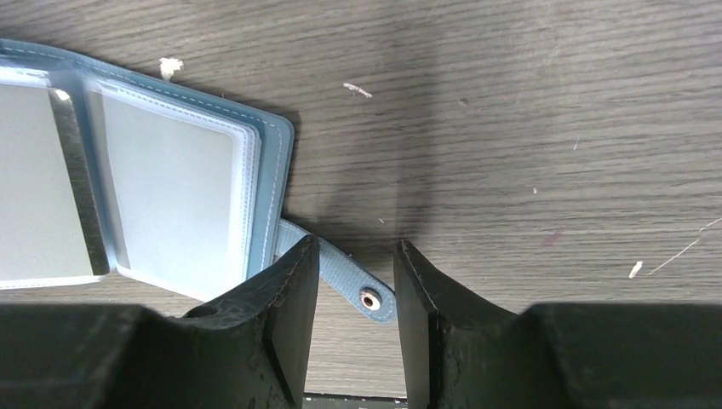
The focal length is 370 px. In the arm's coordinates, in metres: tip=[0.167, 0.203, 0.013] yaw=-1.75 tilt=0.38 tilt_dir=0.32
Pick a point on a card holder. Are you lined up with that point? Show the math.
Card holder: at (161, 208)
Spot straight below the gripper: (357, 241)
Error right in the picture ≈ -0.078 m
Error up in the picture ≈ 0.015 m
Picture right, in the arm's axes = (cos(yaw), sin(yaw)) = (cos(-1.75), sin(-1.75)) = (-0.178, -0.984)
Picture up, in the arm's axes = (-sin(yaw), cos(yaw)) = (0.984, -0.178)
Move = error right × picture right + error up × picture up = -0.078 × (-0.178, -0.984) + 0.015 × (0.984, -0.178) = (0.029, 0.074) m
Goal = tip + move = (0.167, 0.203) + (0.029, 0.074) = (0.196, 0.277) m
Distance to move = √(0.029² + 0.074²) = 0.079 m
Lined up (within 0.02 m)? 0.079 ≥ 0.02, so no
